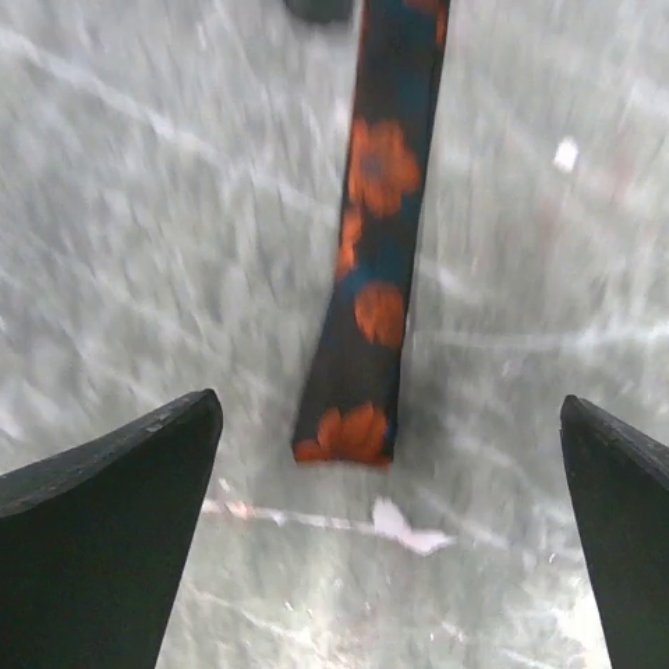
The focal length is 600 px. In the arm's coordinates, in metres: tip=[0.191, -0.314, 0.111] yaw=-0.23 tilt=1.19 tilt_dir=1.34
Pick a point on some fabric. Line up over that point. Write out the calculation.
Fabric: pixel (346, 421)
Where the gripper would land: (397, 442)
Gap right in the picture ≈ -0.017 m
Gap up in the picture ≈ 0.006 m
Picture right, in the arm's axes = (cos(yaw), sin(yaw)) = (cos(-0.23), sin(-0.23)) = (0.974, -0.228)
Picture up, in the arm's axes = (-sin(yaw), cos(yaw)) = (0.228, 0.974)
Move = gap right * picture right + gap up * picture up = -0.017 * (0.974, -0.228) + 0.006 * (0.228, 0.974) = (-0.015, 0.010) m
New position = tip + move = (0.191, -0.314) + (-0.015, 0.010) = (0.176, -0.304) m
Distance to move = sqrt((-0.015)^2 + 0.010^2) = 0.018 m
Lined up to begin with (within 0.02 m)? 0.018 < 0.02, so yes
